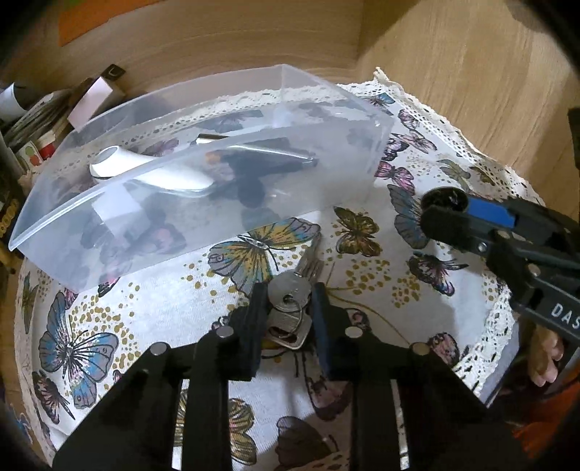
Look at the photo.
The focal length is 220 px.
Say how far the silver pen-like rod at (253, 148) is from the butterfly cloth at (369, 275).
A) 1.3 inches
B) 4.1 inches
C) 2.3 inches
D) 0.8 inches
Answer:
B
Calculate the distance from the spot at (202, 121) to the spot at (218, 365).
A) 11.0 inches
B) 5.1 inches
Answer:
A
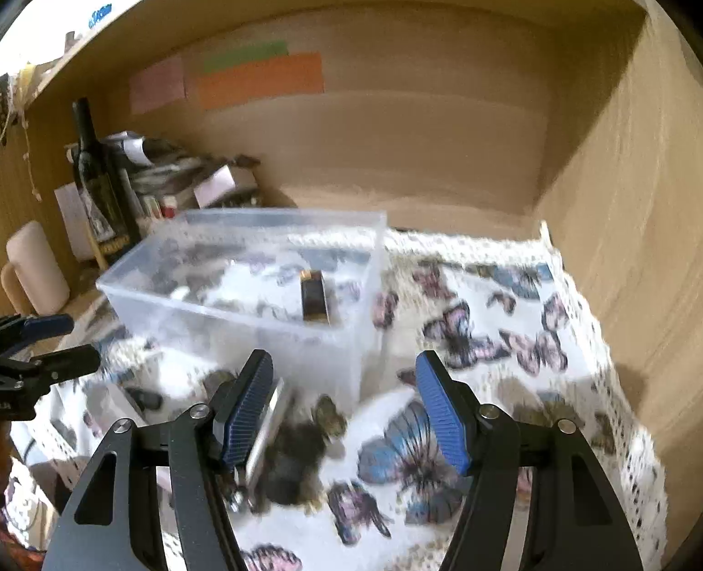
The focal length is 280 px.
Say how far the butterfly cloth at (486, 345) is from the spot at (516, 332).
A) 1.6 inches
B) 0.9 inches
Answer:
A
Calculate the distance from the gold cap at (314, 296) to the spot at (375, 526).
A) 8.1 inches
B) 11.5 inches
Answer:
A
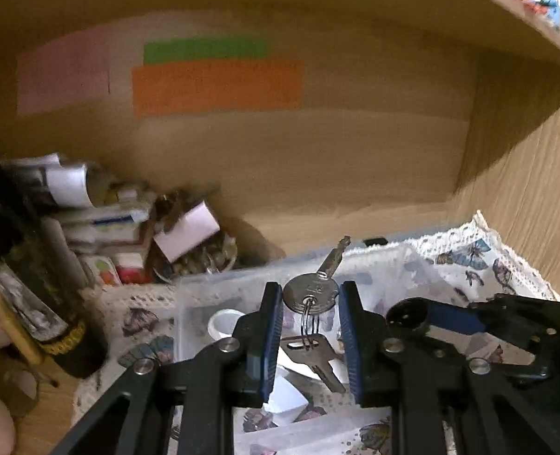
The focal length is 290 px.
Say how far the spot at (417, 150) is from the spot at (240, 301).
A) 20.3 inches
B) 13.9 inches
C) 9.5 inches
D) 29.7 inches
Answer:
B
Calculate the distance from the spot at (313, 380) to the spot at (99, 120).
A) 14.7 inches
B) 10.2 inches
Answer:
A
